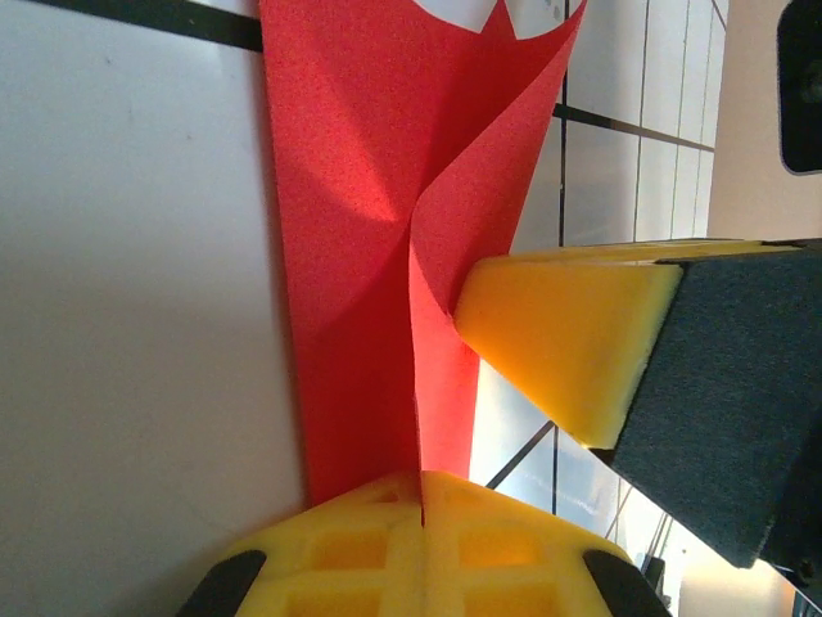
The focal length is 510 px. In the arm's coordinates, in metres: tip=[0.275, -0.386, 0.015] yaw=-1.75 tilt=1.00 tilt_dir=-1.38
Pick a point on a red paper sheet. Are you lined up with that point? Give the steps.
Red paper sheet: at (409, 118)
Where the gripper would land if lowered vertically: (382, 484)
Offset right in the picture ≈ 0.003 m
Offset up in the picture ≈ 0.068 m
Picture right, in the arm's axes = (cos(yaw), sin(yaw)) = (cos(-1.75), sin(-1.75)) = (-0.178, -0.984)
Picture up, in the arm's axes = (-sin(yaw), cos(yaw)) = (0.984, -0.178)
Move = offset right × picture right + offset up × picture up = 0.003 × (-0.178, -0.984) + 0.068 × (0.984, -0.178) = (0.066, -0.015) m
Target = tip + move = (0.275, -0.386) + (0.066, -0.015) = (0.341, -0.401) m
Length of the move = √(0.066² + (-0.015)²) = 0.068 m
Lined up (within 0.02 m)? 0.068 ≥ 0.02, so no
